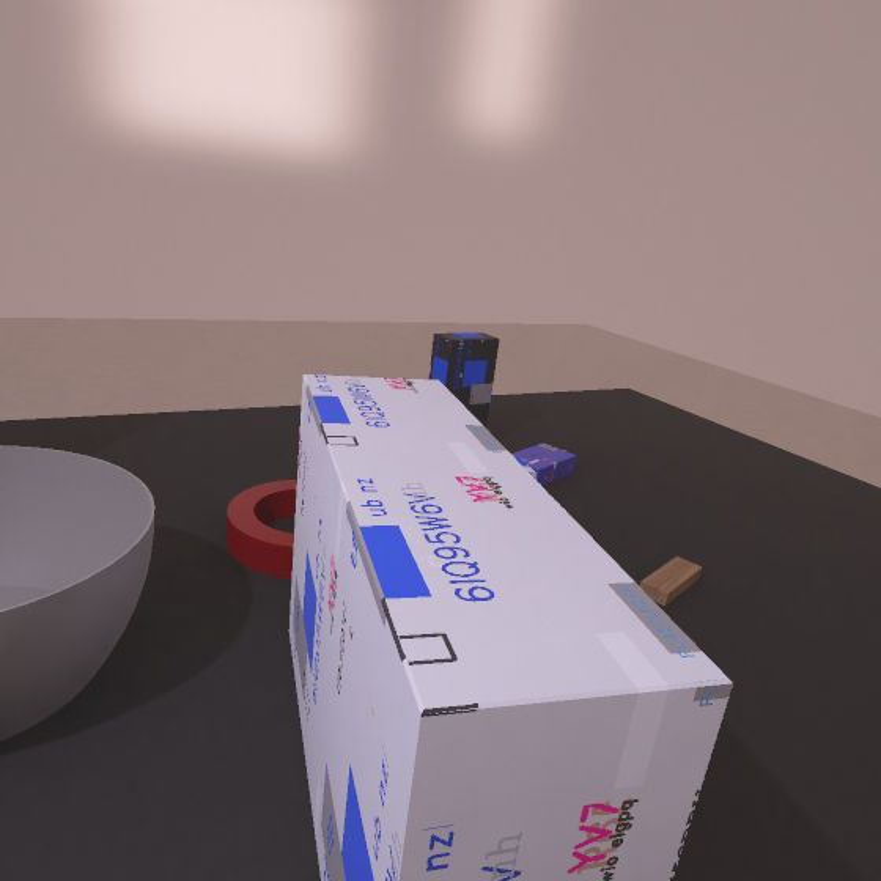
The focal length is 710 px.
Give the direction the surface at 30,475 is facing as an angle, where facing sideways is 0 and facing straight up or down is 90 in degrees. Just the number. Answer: 7
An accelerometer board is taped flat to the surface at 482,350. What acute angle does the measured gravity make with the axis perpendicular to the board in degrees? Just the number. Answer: 90
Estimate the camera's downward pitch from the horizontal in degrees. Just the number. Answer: 19
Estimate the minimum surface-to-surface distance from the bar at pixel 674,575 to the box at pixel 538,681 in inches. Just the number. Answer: 6.8
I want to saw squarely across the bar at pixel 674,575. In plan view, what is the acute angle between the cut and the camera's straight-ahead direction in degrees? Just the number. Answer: 48
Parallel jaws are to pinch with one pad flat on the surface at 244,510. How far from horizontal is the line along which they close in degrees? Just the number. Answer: 89
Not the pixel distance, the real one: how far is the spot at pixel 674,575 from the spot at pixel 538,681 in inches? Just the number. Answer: 15.5
